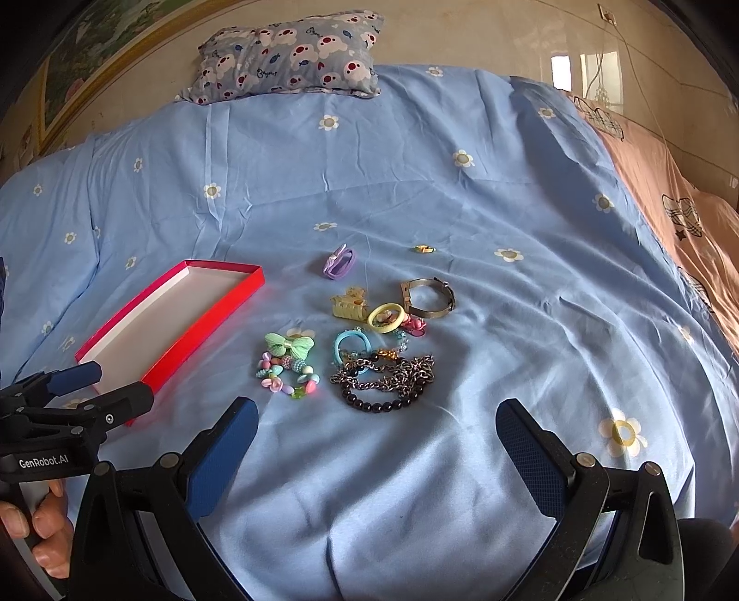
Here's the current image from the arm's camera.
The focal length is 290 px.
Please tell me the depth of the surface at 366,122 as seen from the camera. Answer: Estimated at 547 millimeters.
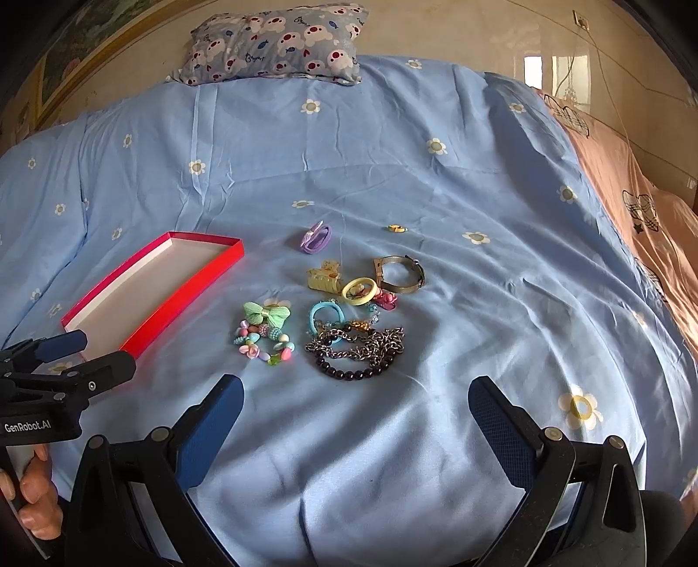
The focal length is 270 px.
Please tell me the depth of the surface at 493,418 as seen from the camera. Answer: Estimated at 80 millimeters.
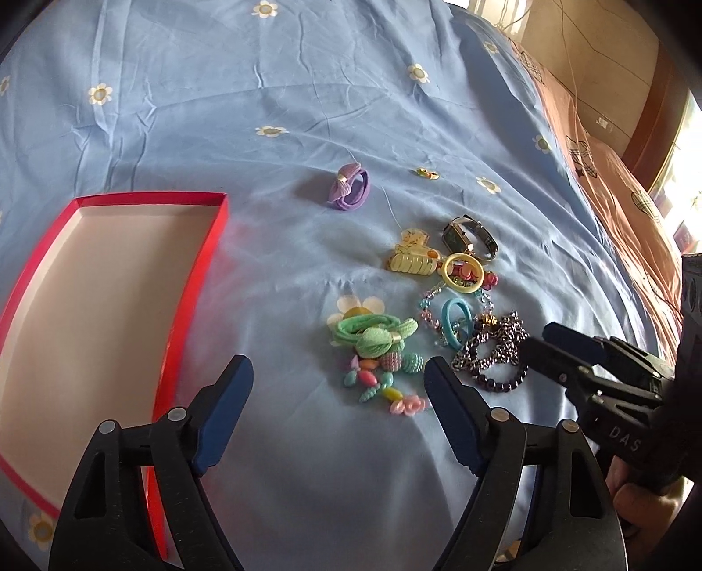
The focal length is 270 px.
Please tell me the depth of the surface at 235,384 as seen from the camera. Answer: Estimated at 91 millimeters.
